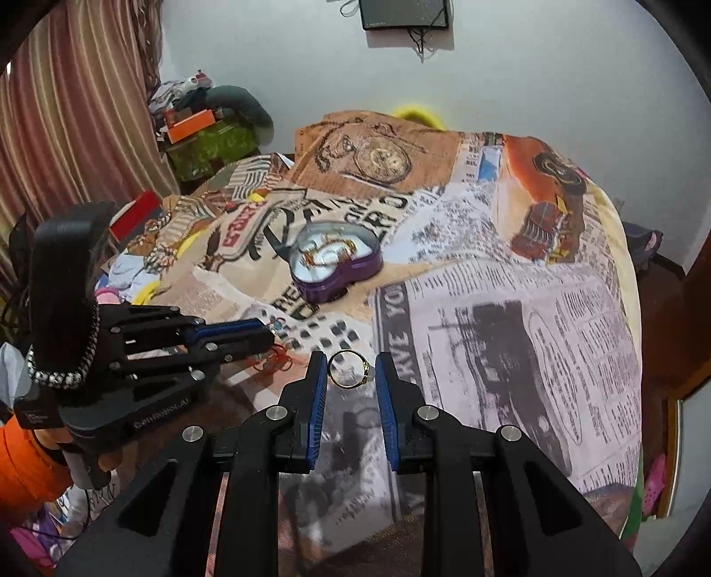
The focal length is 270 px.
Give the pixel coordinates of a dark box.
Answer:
(404, 13)

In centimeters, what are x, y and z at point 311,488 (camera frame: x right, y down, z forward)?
(-2.0, 11.1, 12.7)

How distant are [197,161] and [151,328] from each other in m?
1.62

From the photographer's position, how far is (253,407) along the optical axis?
17.5 centimetres

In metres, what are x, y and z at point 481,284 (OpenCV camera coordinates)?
(0.125, -0.008, 0.235)

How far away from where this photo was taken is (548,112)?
80.8cm

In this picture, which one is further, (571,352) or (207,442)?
(571,352)

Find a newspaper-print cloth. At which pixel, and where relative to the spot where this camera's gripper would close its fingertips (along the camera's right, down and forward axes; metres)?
[510,320], offset (0.148, -0.012, 0.087)

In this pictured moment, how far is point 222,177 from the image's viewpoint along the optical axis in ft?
3.41

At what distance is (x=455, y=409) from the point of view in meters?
0.16

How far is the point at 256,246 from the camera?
1.187ft

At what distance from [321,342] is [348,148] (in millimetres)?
500

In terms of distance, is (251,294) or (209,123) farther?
(209,123)

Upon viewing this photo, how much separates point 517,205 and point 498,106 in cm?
101.9

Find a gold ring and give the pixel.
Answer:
[349,369]

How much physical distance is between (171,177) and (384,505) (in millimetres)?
1978

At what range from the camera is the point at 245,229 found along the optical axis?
1.218 ft

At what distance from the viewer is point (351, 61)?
1026mm

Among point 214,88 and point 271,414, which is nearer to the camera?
point 271,414

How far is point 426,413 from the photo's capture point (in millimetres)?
77
